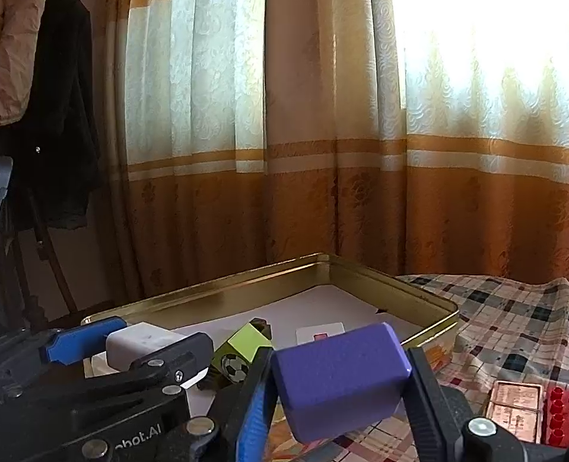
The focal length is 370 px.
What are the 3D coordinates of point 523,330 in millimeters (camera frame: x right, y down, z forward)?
(245, 101, 308)

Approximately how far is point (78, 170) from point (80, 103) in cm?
24.0

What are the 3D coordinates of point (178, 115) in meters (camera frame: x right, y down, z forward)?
(-0.359, -0.387, 1.143)

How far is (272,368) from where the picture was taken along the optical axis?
10.1 cm

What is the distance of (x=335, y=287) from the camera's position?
0.42 meters

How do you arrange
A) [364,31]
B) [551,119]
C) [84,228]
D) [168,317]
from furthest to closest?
1. [84,228]
2. [364,31]
3. [551,119]
4. [168,317]

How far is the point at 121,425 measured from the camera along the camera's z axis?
9.2 centimetres

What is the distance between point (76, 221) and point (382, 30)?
1182 millimetres

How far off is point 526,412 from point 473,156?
22.07 inches

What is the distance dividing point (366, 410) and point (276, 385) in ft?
0.09

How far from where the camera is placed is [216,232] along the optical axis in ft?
3.72

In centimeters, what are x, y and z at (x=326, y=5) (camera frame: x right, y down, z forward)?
(7.7, -52.6, 72.3)

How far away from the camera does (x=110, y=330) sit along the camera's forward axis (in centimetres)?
19.5

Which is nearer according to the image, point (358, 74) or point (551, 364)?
point (551, 364)

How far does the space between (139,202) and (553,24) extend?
144.3 centimetres

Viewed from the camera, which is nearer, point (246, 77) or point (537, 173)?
point (537, 173)

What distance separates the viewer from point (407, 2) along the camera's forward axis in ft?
2.07

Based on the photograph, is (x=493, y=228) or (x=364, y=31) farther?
(x=364, y=31)

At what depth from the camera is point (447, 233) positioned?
0.71 m

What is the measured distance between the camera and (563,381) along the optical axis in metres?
0.22

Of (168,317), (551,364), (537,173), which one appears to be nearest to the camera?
(551,364)

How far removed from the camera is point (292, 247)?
0.83 meters

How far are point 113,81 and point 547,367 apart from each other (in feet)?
5.61
